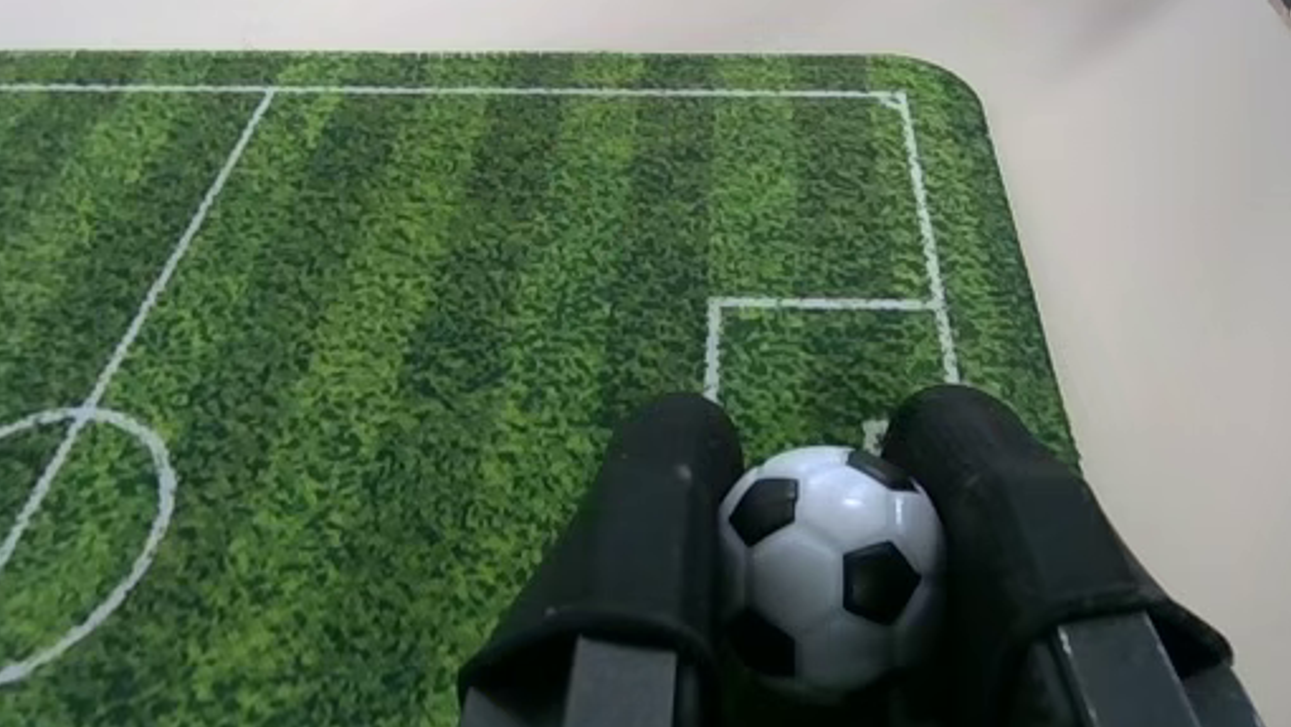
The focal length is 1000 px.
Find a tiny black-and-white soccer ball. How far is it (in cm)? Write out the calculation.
Pixel: (826, 568)
Edges: (827, 445), (841, 696)
Size in the image = sqrt((841 - 827)^2 + (696 - 445)^2) = 251 px
Real size: about 2.1 cm
Depth = focal length * real size / size in the image = 1000 * 2.1 / 251 = 8.4 cm
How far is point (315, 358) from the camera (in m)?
0.127
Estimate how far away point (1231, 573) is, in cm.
10.5
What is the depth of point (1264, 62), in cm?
17.6
